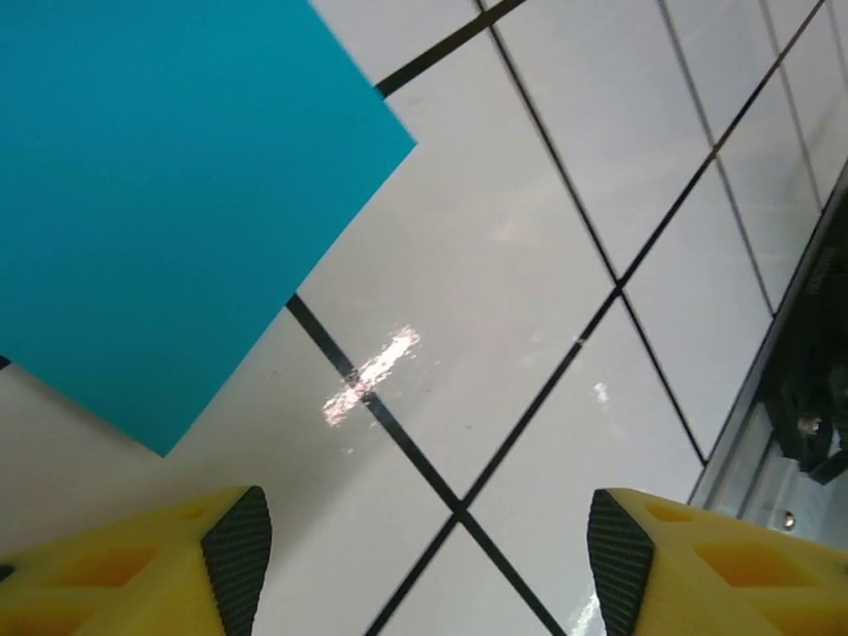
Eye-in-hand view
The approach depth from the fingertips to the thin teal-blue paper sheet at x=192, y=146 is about 0.04 metres.
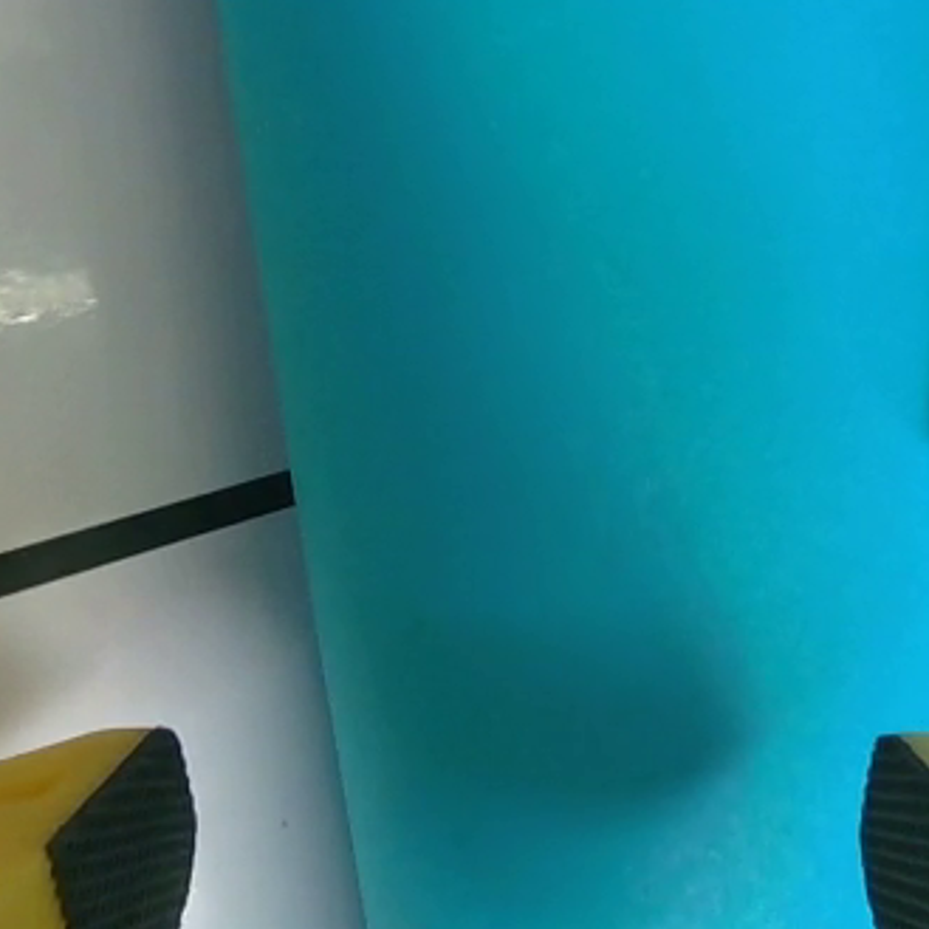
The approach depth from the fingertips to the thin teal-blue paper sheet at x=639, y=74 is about 0.03 metres.
